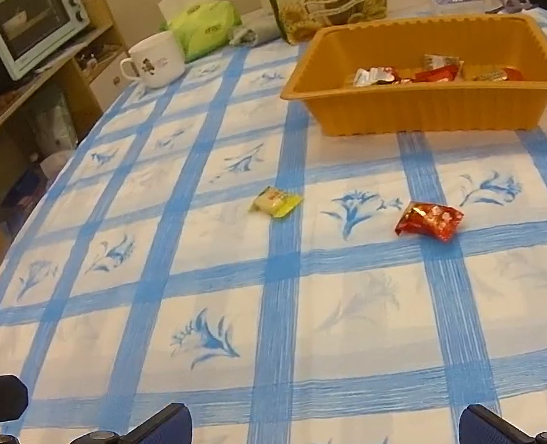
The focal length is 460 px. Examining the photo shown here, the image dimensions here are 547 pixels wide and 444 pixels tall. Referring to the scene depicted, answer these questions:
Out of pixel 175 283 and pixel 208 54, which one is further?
pixel 208 54

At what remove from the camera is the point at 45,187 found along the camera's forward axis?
126.6 cm

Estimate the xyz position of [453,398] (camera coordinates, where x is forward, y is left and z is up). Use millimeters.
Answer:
(236, -102, -99)

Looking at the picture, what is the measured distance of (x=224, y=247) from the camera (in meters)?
0.40

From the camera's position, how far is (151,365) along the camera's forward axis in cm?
32.4

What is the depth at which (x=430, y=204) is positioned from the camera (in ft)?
1.10

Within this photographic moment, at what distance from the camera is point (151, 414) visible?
0.957ft

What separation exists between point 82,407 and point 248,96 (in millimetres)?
458

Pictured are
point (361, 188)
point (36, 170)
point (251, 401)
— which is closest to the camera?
point (251, 401)

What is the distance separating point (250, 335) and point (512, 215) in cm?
21.9

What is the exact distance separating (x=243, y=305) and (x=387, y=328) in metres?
0.11

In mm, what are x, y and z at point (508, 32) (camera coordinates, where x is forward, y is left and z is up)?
(490, -281, 250)

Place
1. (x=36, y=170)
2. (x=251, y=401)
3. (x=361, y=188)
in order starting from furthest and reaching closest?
(x=36, y=170), (x=361, y=188), (x=251, y=401)

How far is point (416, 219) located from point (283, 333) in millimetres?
129

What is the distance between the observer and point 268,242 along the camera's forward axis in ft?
1.26

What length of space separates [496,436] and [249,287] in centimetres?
27.0

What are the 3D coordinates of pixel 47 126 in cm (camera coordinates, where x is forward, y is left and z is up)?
(137.8, 74.3, 33.7)

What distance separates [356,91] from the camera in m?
0.41

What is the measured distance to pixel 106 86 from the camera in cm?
145.5

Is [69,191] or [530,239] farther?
[69,191]

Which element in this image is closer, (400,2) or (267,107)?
(267,107)

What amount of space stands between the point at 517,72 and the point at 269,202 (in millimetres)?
308

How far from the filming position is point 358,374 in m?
0.27
